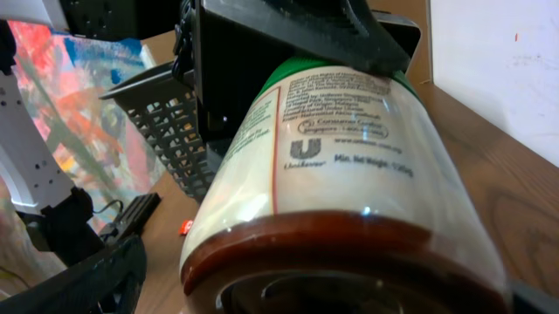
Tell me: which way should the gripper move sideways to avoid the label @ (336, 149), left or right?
left

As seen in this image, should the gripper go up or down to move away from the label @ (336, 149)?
down

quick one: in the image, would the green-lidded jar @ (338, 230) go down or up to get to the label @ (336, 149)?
up

